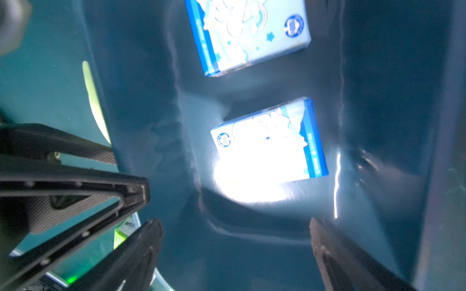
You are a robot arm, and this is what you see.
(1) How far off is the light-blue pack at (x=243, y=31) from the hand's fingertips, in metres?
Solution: The gap is 0.117m.
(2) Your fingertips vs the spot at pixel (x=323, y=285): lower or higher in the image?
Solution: The fingertips are higher in the image.
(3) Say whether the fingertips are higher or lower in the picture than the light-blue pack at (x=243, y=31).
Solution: The fingertips are lower in the picture.
